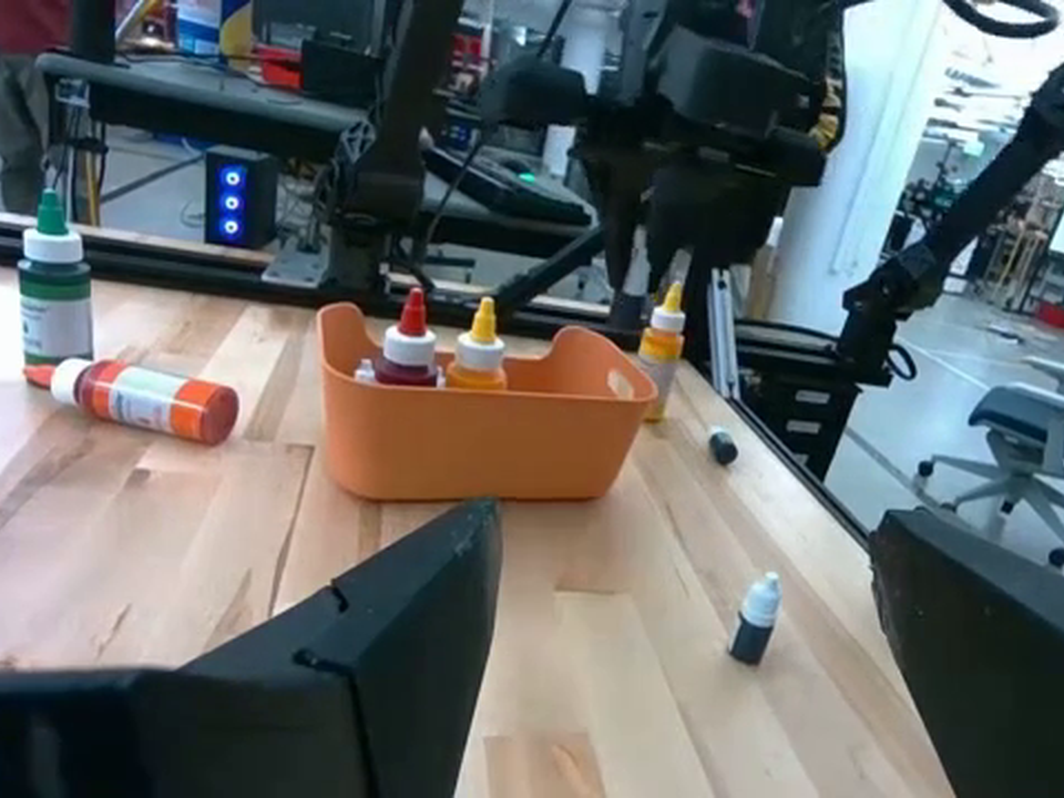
If the yellow bottle seen at (659, 353) started tipping sideways toward the orange-labelled bottle seen at (151, 400), which side of the yellow bottle seen at (659, 353), right or left as the camera sees it, would need a brace?
=> left
Would the yellow bottle seen at (659, 353) lead if the yellow bottle seen at (659, 353) and the orange-labelled bottle seen at (151, 400) got reeled in toward the camera together?
=> no
Would a coin placed midway between the orange-labelled bottle seen at (151, 400) and the yellow bottle seen at (659, 353) be on the left of the yellow bottle seen at (659, 353) in the photo?
=> yes
Which has less clearance from the photo's top edge, the green-capped bottle seen at (54, 273) or the orange-labelled bottle seen at (151, 400)?
=> the green-capped bottle
